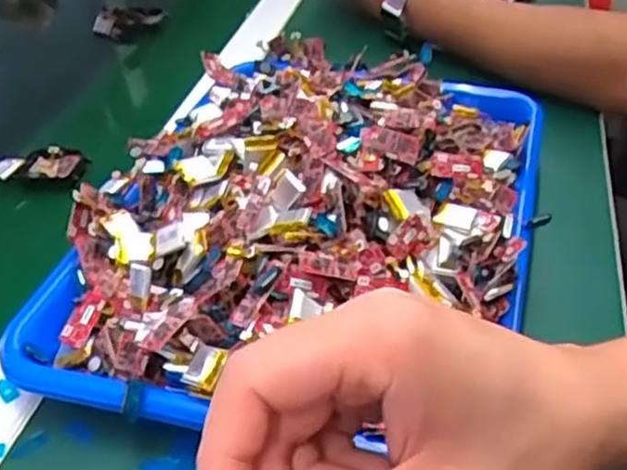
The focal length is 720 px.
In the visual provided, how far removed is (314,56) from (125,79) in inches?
35.13

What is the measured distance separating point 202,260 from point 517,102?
0.277m

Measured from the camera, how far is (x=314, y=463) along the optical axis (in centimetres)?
22.6

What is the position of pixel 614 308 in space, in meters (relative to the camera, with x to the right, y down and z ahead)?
(0.300, 0.074, 0.699)

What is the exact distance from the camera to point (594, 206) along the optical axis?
2.076 ft

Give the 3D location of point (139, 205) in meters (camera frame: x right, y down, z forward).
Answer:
(-0.103, -0.018, 0.438)

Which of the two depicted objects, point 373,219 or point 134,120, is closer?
point 373,219

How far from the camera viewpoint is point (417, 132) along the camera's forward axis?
1.377ft

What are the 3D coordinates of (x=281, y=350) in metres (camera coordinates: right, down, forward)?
(-0.008, 0.031, 0.195)

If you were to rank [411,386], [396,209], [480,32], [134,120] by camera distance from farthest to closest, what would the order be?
[134,120] → [480,32] → [396,209] → [411,386]

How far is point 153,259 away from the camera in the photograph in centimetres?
39.1

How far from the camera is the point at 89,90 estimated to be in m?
1.392

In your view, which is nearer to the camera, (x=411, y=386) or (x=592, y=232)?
(x=411, y=386)

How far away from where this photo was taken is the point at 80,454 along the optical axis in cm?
35.6

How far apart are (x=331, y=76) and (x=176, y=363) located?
0.810 ft

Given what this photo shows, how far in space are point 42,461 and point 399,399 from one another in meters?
0.227

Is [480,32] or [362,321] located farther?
[480,32]

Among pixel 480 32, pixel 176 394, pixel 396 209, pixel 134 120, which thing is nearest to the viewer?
pixel 176 394

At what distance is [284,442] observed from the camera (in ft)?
0.708

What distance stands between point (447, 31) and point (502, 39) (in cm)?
5.3

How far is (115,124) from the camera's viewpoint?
4.658 ft

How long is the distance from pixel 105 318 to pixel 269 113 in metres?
0.142

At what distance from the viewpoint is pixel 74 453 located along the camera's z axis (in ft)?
1.170
